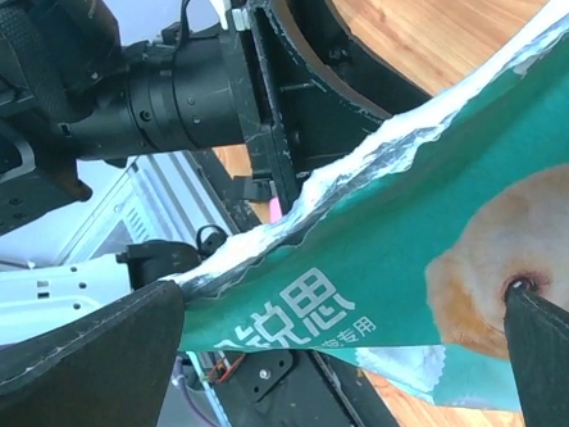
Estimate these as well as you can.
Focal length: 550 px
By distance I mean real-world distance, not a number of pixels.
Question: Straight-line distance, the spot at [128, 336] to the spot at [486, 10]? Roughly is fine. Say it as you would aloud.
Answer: Twenty inches.

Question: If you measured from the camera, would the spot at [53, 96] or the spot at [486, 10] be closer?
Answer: The spot at [53, 96].

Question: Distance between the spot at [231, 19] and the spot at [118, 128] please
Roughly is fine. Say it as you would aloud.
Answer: Three inches.

